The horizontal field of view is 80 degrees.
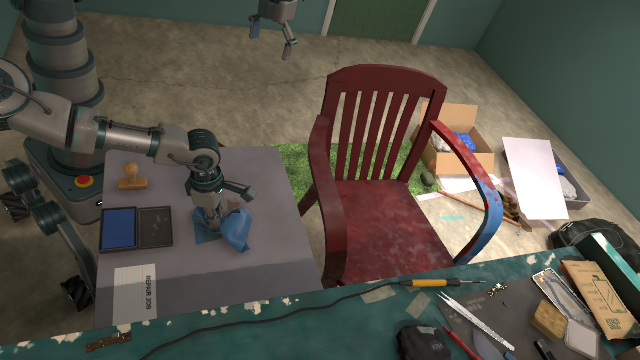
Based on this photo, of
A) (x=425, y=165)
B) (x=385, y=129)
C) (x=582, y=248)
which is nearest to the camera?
(x=582, y=248)

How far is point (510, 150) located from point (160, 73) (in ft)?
7.044

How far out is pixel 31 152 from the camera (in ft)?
3.716

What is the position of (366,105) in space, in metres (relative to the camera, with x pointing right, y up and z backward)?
(0.149, 0.239, -1.226)

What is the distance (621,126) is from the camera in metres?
2.450

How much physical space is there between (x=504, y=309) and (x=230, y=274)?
1.881 ft

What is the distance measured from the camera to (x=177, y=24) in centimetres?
255.1

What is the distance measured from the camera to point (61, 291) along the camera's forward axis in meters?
1.271

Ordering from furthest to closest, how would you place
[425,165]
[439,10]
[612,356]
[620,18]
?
[439,10] > [620,18] > [425,165] > [612,356]

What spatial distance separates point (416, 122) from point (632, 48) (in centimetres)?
138.6

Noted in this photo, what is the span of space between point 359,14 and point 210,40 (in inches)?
45.89

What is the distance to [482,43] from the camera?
345.8 centimetres

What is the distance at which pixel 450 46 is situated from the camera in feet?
11.314

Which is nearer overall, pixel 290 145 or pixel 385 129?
pixel 385 129

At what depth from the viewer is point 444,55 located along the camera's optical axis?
3.309 meters

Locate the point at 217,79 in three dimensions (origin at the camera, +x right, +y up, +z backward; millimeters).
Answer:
(-606, 595, -2260)

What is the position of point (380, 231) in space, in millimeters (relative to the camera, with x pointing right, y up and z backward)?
(195, -166, -1230)

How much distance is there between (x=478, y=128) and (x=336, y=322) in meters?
2.333

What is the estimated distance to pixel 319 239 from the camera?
1.678m

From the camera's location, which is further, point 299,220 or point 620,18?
point 620,18

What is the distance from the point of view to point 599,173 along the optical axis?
2.588 metres

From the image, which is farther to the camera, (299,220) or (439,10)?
(439,10)

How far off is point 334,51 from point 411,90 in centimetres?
175.7
